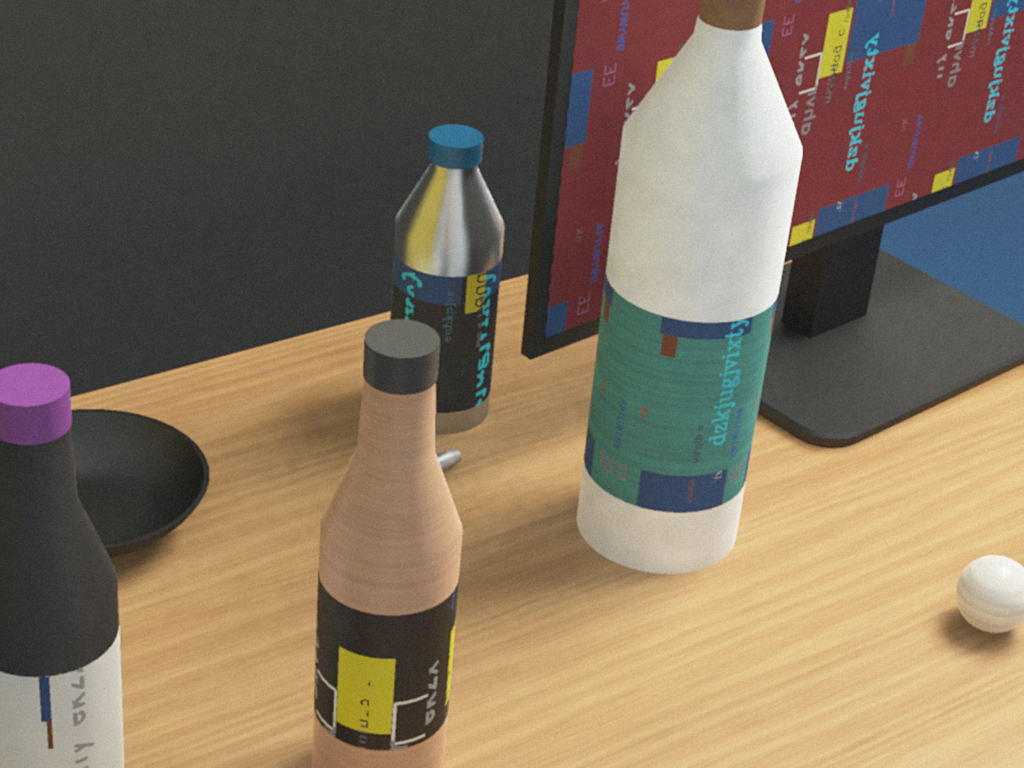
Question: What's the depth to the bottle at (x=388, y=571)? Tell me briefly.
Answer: Around 80.3 cm.

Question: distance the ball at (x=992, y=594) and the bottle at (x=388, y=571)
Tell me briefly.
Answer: About 35.6 cm.

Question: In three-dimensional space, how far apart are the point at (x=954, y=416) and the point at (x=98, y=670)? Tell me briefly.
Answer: Estimated: 61.3 cm.

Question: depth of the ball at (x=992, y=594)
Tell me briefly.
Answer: Estimated at 100.0 cm.

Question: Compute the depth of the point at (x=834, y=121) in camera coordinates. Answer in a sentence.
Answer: I'd say 114.1 cm.

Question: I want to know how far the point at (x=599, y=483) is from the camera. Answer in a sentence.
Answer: It's about 103.7 cm away.

